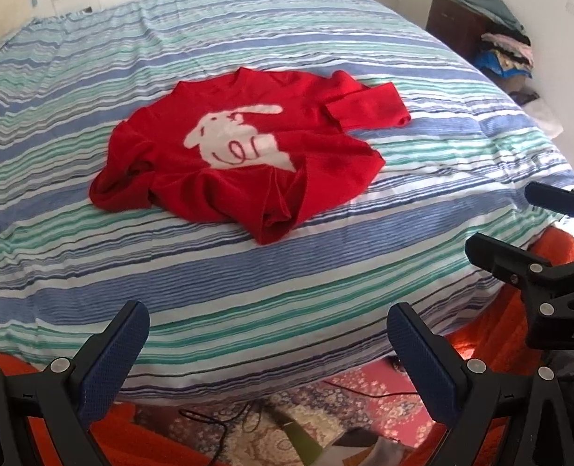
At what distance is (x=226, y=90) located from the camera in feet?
1.571

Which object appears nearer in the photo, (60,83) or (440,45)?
(60,83)

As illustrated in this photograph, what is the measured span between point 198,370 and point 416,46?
0.923m

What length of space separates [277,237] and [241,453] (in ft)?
1.967

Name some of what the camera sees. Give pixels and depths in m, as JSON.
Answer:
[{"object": "white rabbit motif", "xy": [242, 156], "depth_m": 0.392}]

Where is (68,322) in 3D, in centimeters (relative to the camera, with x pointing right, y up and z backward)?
(-24.6, -10.6, -24.7)

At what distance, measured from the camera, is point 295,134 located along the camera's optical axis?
1.361 ft

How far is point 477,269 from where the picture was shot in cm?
31.0

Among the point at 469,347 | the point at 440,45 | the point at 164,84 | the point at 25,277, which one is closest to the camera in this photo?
the point at 25,277

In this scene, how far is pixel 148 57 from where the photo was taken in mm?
569

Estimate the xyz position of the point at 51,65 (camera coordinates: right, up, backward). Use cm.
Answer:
(-76.9, 55.0, -58.3)

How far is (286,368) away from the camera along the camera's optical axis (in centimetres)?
25.5

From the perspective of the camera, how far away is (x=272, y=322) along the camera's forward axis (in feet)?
0.905

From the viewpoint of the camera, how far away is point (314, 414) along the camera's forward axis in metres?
0.632

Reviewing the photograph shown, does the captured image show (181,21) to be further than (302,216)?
Yes

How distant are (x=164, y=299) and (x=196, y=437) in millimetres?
524

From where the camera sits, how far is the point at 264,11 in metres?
0.749

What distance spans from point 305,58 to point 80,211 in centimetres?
54.3
